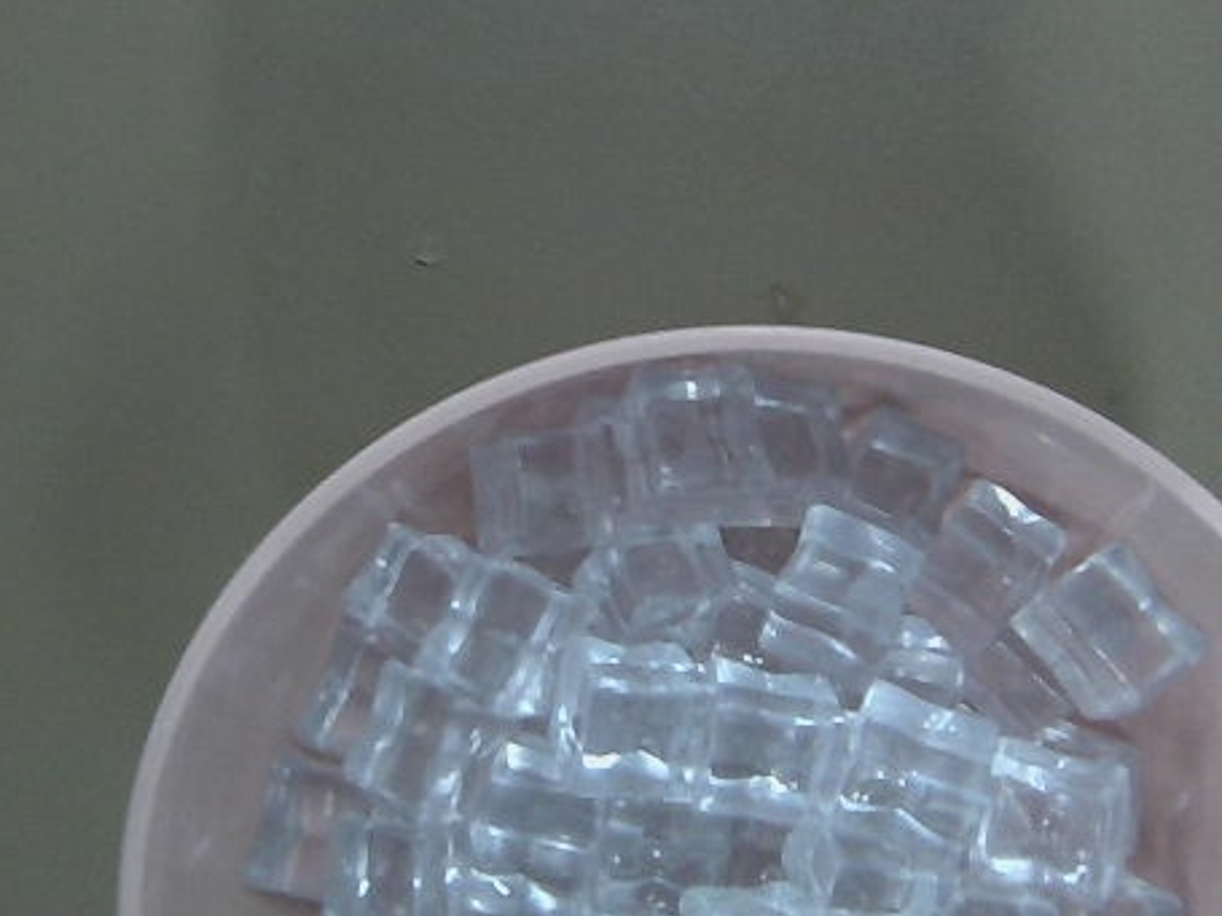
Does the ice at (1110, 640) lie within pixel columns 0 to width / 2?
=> No
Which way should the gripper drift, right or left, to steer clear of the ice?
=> Left
